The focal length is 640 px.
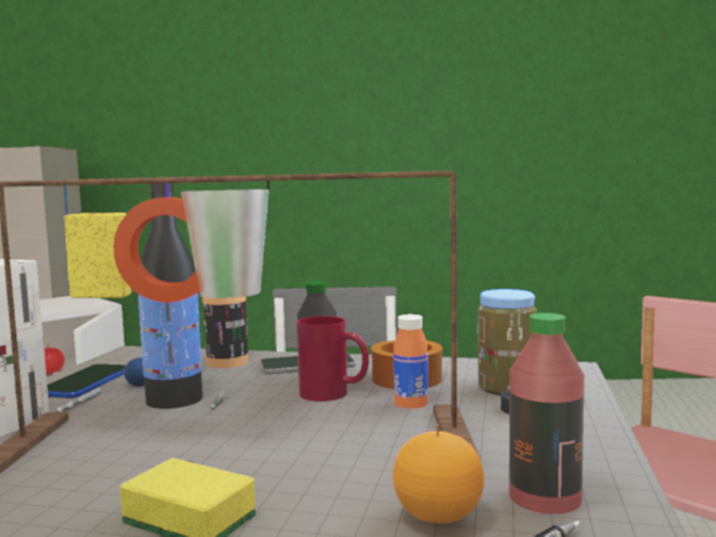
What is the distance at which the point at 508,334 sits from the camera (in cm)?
84.3

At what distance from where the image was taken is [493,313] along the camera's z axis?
0.848 metres

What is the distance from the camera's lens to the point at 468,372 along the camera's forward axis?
0.975 metres

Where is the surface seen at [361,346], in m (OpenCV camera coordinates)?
(0.005, 0.104, 0.849)

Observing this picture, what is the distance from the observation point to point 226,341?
102.5cm

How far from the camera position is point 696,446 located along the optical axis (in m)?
1.747

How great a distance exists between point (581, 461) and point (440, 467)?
136mm

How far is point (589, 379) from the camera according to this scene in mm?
924

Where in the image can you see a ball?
[134,372]

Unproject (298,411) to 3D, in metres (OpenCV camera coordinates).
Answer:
(-0.076, 0.184, 0.818)

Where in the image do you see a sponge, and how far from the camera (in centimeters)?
(188, 500), 51.6 centimeters

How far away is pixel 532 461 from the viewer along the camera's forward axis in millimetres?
549

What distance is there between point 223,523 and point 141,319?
39.4cm

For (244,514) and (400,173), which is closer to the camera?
(244,514)

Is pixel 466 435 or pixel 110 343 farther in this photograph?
pixel 110 343

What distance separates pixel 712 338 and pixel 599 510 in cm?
142.1

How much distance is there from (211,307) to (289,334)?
118.3 cm

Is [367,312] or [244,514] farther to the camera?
[367,312]

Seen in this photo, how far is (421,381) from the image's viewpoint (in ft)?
2.686
